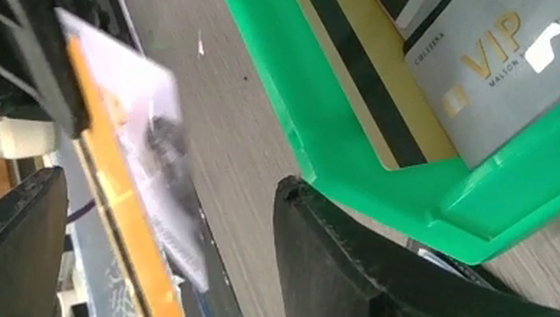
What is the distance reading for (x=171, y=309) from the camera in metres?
0.178

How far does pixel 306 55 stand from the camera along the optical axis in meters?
0.238

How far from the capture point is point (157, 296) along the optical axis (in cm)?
17.8

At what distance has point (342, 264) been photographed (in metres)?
0.092

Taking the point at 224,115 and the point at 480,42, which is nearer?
the point at 480,42

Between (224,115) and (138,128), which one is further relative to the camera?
(224,115)

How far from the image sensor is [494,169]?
0.641 feet

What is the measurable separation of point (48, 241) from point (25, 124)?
2.909 ft

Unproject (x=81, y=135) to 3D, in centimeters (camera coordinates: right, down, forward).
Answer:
(-6.2, -0.7, 18.8)

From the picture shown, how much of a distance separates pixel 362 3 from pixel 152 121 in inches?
5.60

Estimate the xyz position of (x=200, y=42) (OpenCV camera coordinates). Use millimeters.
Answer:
(-60, -88, 461)

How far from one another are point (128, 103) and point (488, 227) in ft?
0.409

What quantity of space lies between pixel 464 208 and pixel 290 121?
2.47 inches

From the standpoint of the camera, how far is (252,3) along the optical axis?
0.796 feet

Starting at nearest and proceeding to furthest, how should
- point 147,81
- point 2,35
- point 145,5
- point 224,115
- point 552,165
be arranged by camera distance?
point 147,81 < point 552,165 < point 2,35 < point 224,115 < point 145,5

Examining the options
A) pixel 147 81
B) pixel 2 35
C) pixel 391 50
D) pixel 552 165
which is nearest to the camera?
pixel 147 81

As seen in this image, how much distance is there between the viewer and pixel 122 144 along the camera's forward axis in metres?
0.165

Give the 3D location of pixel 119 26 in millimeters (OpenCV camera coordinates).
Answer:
(-161, -133, 604)

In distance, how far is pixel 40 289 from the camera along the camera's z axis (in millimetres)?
119

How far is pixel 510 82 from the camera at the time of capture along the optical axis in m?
0.211

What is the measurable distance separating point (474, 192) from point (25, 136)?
0.864 metres

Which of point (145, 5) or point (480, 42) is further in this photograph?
point (145, 5)

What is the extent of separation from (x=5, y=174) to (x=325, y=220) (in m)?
4.320
